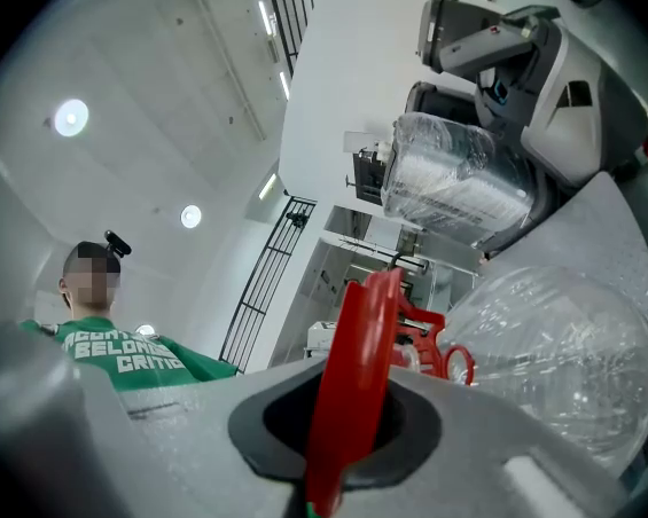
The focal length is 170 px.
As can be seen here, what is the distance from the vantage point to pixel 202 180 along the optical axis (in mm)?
4564

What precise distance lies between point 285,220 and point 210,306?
3.019m

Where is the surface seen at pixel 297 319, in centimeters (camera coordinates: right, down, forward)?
(-70.7, 156.7, 439.7)

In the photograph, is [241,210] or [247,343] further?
[241,210]

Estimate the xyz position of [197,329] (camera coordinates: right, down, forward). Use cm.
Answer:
(-340.1, 180.3, 393.5)

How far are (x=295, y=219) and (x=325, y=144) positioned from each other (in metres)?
2.255

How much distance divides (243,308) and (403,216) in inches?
159.60

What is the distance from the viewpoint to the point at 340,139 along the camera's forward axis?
2.456 metres

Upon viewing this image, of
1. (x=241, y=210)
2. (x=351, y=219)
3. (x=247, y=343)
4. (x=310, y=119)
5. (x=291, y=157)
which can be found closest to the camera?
(x=310, y=119)

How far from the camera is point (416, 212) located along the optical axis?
1.046 m

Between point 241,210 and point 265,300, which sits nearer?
point 265,300

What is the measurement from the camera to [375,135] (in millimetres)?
1920

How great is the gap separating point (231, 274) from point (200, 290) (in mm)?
1100

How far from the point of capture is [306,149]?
293.0cm

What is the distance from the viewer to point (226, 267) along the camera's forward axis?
4416 millimetres

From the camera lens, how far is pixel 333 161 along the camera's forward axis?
2.940 m

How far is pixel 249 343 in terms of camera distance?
3672mm

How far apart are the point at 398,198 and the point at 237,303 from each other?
4.241 m

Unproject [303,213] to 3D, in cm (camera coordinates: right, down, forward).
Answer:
(-56.2, -122.0, 465.2)

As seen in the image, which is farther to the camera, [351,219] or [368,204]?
[351,219]

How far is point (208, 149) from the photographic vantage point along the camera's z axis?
4316mm

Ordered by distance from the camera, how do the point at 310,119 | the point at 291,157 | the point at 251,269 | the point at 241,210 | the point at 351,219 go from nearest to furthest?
the point at 310,119 → the point at 291,157 → the point at 251,269 → the point at 241,210 → the point at 351,219

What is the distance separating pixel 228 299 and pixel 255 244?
1.571 metres
